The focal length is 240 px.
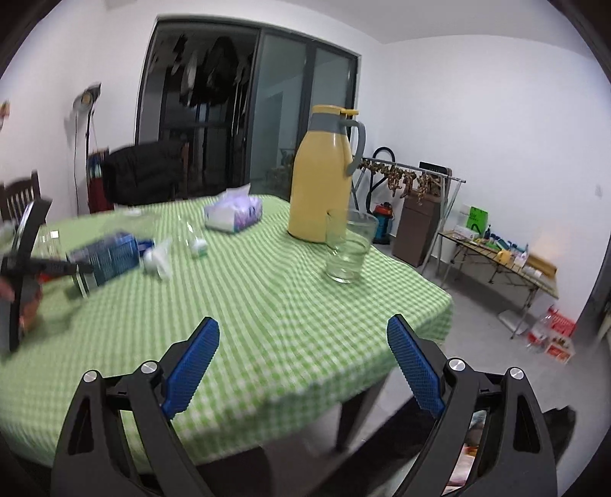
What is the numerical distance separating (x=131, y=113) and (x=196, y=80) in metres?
1.457

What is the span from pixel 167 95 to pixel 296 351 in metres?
3.898

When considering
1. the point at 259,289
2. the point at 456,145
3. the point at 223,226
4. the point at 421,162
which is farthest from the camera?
the point at 421,162

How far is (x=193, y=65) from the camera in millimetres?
2037

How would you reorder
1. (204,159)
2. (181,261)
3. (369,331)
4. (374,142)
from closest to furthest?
1. (369,331)
2. (181,261)
3. (374,142)
4. (204,159)

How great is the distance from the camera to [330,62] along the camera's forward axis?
6.558 ft

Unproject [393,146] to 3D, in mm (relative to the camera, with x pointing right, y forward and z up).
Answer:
(1064, 2471, 1279)

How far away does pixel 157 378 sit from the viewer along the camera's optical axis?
0.064 m

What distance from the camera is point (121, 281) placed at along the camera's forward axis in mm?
295

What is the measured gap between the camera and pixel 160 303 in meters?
0.272

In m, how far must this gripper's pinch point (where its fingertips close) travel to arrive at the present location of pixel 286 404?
0.123

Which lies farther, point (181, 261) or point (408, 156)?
point (408, 156)

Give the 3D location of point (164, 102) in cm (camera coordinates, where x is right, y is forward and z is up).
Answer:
(-207.0, 249.6, 224.3)

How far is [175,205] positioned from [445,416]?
33.50 inches

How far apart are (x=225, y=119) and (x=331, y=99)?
1805mm

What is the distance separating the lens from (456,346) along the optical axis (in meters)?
1.176

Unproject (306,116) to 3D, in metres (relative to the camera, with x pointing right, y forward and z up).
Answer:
(0.025, 2.202, 1.465)

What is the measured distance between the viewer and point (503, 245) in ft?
4.785

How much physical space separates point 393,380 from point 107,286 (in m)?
1.172

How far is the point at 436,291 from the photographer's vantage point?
14.78 inches

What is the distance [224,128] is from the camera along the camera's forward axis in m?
3.177

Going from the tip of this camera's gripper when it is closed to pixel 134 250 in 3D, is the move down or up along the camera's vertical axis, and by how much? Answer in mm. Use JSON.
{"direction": "up", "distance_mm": 42}

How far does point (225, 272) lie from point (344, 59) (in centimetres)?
292.6

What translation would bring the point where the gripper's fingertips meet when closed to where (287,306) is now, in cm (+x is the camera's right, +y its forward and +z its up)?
(-2.3, 17.7, -3.3)

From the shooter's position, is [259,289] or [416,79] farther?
[416,79]

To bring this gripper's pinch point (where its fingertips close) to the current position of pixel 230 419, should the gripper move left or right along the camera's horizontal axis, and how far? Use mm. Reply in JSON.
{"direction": "left", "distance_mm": 64}

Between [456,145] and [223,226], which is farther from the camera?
[456,145]
